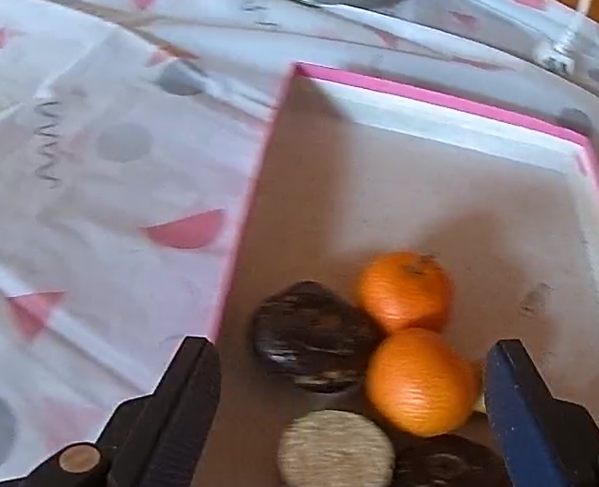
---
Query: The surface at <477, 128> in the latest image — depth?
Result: 31.7cm.
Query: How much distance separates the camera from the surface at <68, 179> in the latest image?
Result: Close to 26.3cm.
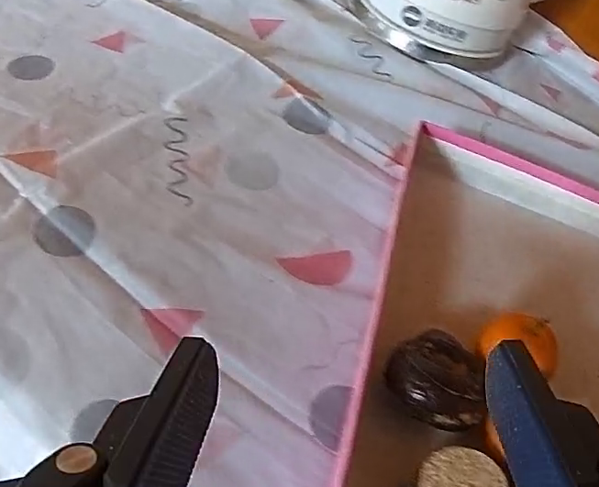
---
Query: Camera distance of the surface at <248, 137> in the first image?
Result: 30.4cm or so.
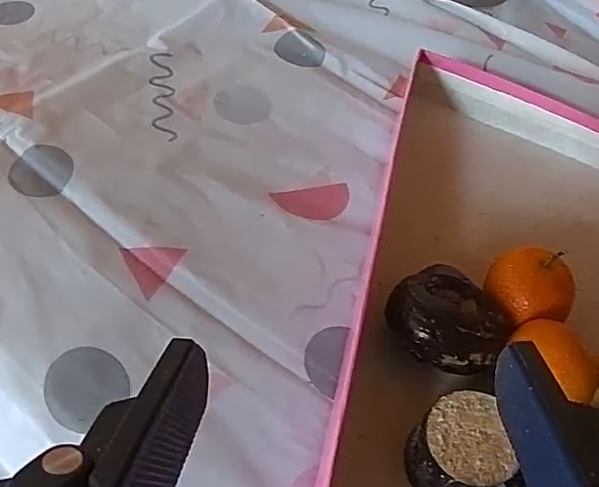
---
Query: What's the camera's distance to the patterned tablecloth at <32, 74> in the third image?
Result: The camera is 26.4cm from the patterned tablecloth at <32, 74> in the third image.
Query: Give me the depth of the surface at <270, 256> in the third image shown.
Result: Estimated at 23.0cm.
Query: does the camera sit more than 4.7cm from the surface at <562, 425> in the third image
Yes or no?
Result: yes
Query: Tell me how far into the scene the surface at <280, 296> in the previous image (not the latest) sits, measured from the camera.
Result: The camera is 25.8cm from the surface at <280, 296> in the previous image (not the latest).
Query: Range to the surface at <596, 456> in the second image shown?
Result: The surface at <596, 456> in the second image shown sits about 7.6cm away.
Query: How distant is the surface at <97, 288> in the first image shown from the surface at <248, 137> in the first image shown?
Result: Just about 12.3cm.
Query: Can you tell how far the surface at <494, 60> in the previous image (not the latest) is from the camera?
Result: I'd say 48.0cm.
